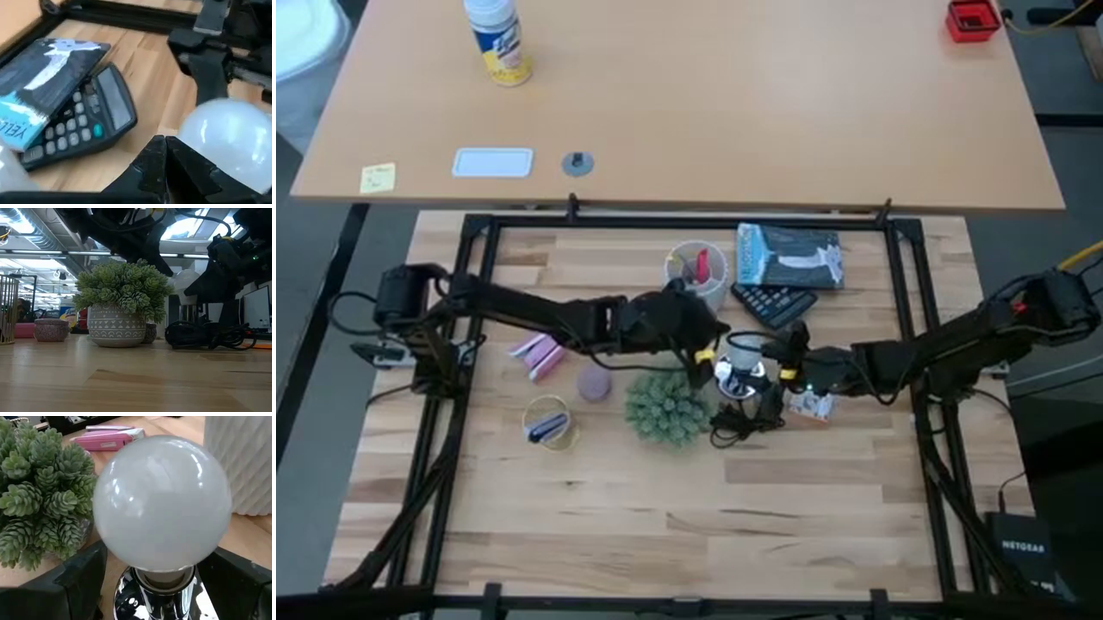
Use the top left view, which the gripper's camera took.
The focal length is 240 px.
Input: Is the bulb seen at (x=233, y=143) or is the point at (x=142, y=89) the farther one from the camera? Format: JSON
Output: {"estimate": "point at (x=142, y=89)"}
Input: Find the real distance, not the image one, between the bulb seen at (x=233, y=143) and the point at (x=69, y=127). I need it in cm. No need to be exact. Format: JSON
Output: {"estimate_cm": 20}
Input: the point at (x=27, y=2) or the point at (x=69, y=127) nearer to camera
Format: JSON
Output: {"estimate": "point at (x=69, y=127)"}
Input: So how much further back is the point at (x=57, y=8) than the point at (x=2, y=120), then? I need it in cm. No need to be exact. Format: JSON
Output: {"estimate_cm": 22}
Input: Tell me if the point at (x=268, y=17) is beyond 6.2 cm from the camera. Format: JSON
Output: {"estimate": true}
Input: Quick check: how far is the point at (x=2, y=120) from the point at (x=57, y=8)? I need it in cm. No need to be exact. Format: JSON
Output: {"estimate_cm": 31}
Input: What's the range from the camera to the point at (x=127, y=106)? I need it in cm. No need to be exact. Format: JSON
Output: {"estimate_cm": 27}
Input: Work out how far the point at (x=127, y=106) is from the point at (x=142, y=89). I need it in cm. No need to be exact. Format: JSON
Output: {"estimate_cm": 9}
